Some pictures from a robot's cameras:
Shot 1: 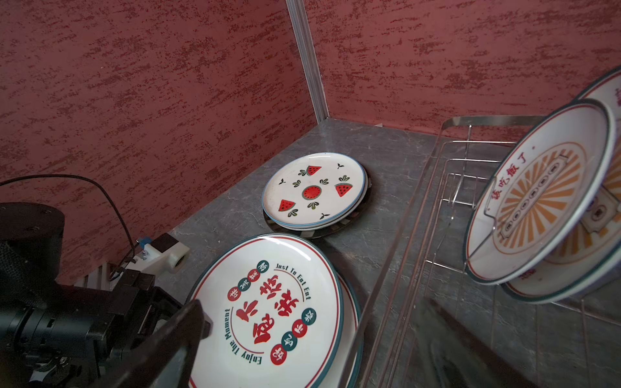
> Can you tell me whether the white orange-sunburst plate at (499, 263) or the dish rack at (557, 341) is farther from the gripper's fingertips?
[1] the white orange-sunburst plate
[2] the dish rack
[2]
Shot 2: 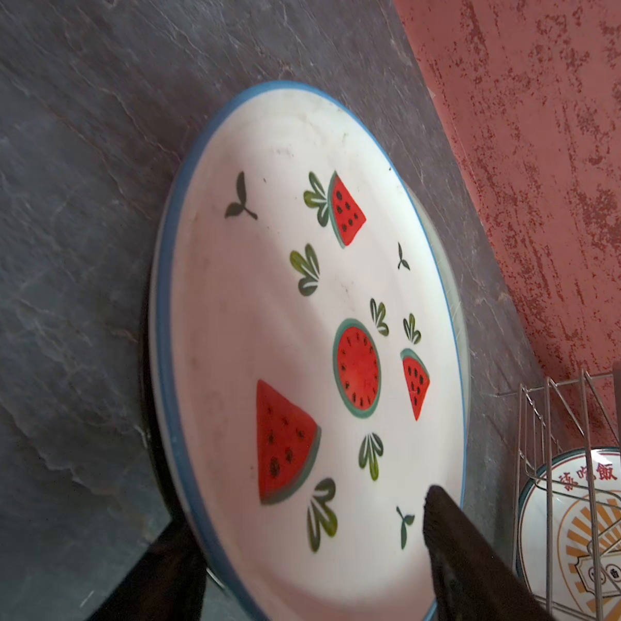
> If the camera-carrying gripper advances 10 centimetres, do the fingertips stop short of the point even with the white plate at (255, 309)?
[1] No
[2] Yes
[1]
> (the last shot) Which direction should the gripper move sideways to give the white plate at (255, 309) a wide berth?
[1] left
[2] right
[2]
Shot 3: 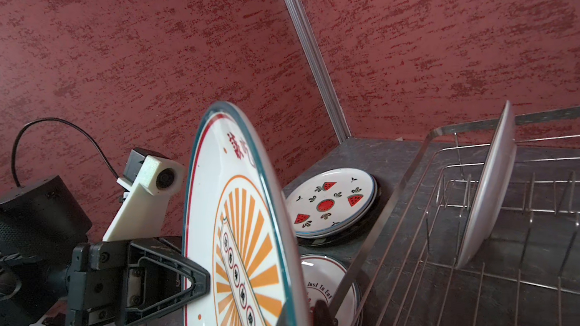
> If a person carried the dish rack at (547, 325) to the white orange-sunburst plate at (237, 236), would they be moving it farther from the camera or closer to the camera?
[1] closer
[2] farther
[1]
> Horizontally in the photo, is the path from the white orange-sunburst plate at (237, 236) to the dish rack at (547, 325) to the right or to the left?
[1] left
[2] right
[2]
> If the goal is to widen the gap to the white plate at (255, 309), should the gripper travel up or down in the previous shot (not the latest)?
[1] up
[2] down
[2]
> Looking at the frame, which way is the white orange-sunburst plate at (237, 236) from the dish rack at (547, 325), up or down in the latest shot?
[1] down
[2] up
[2]
